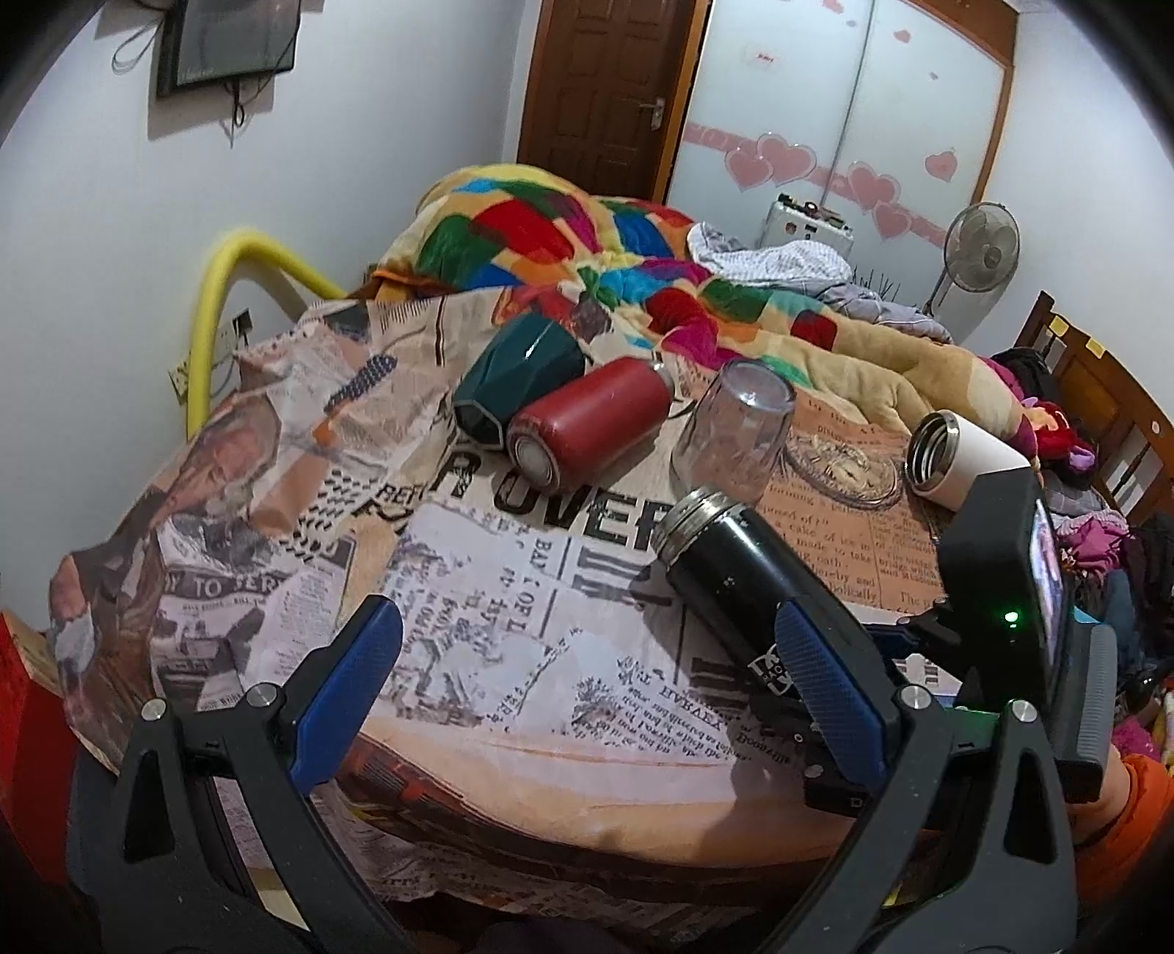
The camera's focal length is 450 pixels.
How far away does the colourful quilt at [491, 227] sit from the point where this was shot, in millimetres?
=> Roughly 641 millimetres from the viewpoint.
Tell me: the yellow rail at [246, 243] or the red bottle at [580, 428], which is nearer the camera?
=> The red bottle is closer.
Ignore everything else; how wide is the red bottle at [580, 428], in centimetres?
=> roughly 5.7 centimetres
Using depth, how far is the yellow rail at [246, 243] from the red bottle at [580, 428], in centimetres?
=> About 119.6 centimetres apart.
